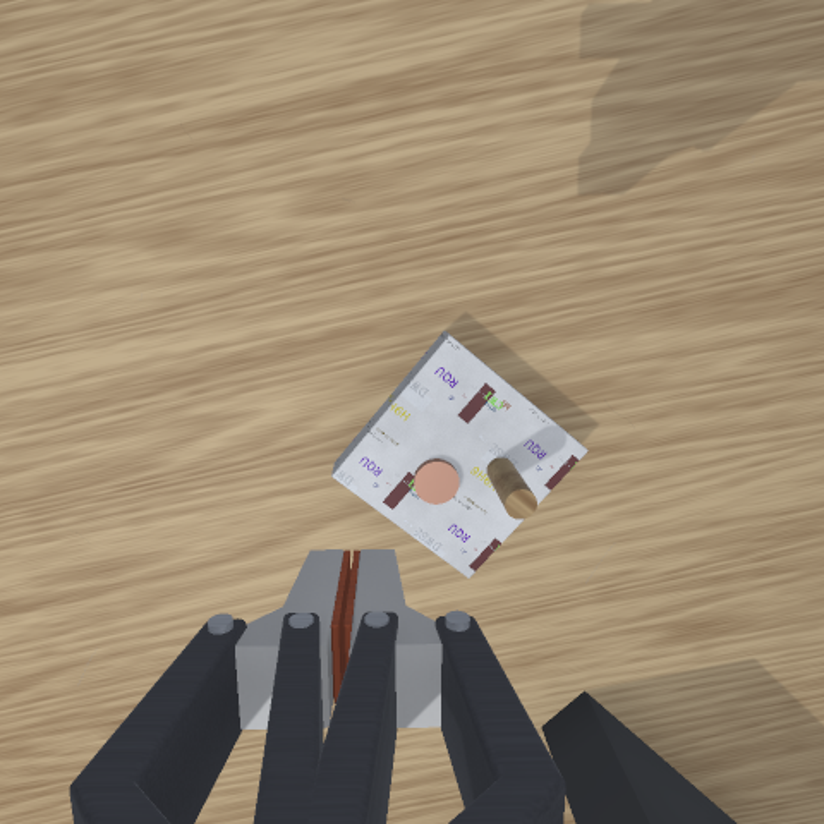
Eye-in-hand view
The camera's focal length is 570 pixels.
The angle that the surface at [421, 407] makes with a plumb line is 90°.
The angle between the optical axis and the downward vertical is 15°.
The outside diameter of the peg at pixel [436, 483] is 1.1 inches.
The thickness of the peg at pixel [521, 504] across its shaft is 0.7 inches.
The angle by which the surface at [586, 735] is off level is 90°.
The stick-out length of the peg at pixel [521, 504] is 2.2 inches.
